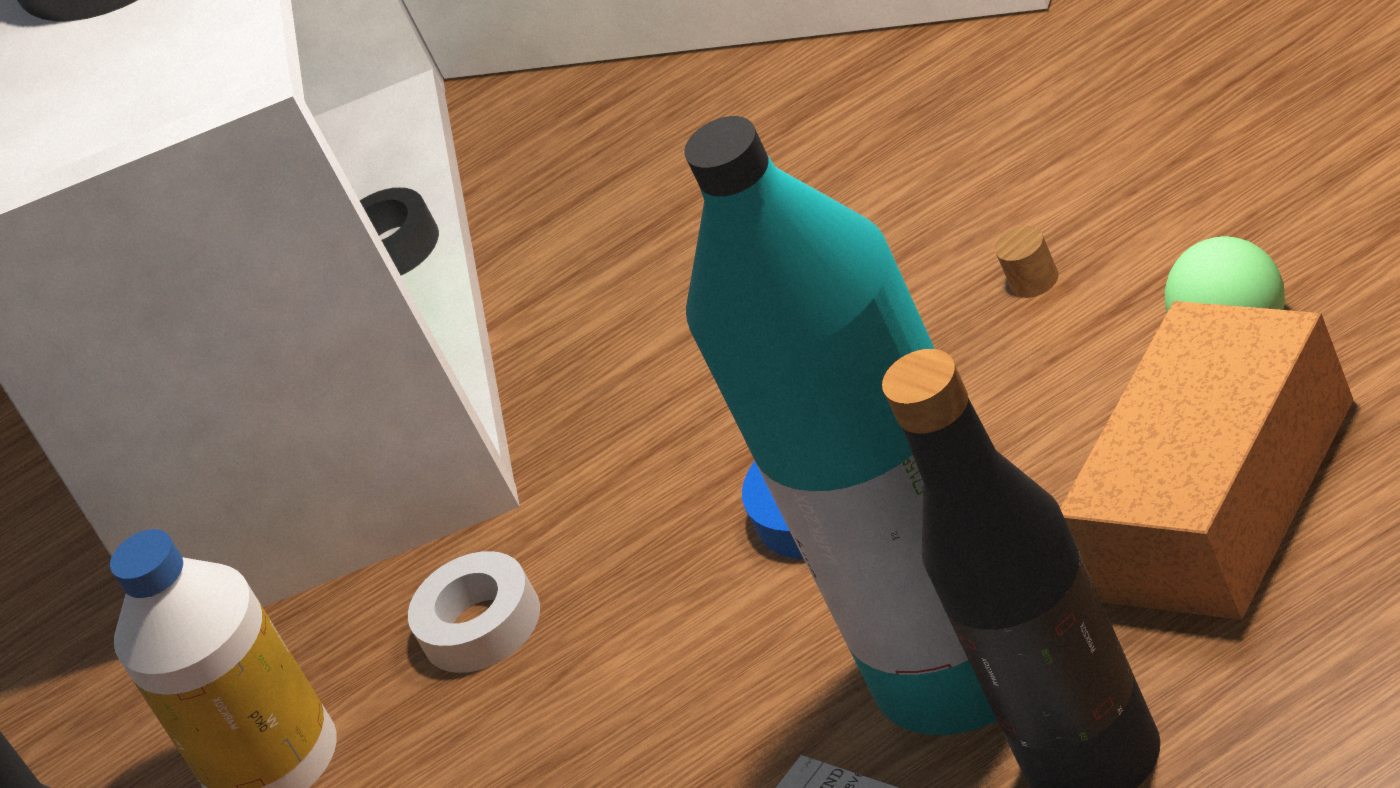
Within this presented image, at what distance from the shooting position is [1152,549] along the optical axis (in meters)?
1.91

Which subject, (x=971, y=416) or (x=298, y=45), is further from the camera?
(x=298, y=45)

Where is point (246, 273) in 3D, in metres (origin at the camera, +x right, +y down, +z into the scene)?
(-0.207, -0.055, 2.038)

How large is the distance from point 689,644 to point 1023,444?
0.18 meters

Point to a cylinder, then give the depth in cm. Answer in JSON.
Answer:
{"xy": [1026, 261], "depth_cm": 210.8}

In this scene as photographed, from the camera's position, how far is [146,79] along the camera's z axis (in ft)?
6.67

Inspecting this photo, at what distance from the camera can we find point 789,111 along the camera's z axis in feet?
7.53

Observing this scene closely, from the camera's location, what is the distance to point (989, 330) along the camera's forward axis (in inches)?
83.32

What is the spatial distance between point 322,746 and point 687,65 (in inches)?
18.85

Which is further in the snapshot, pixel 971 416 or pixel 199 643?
pixel 199 643

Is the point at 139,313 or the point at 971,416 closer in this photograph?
the point at 971,416

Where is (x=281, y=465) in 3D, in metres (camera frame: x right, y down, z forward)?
(-0.198, 0.034, 2.111)

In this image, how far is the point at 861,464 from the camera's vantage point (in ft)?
6.00

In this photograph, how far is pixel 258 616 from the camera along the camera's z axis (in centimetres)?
201.9

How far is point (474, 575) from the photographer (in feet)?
6.88

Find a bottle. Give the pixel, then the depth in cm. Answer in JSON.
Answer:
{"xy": [1019, 594], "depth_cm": 179.0}

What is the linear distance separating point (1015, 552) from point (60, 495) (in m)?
0.68

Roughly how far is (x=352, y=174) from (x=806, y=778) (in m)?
0.57

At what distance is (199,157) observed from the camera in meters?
1.99
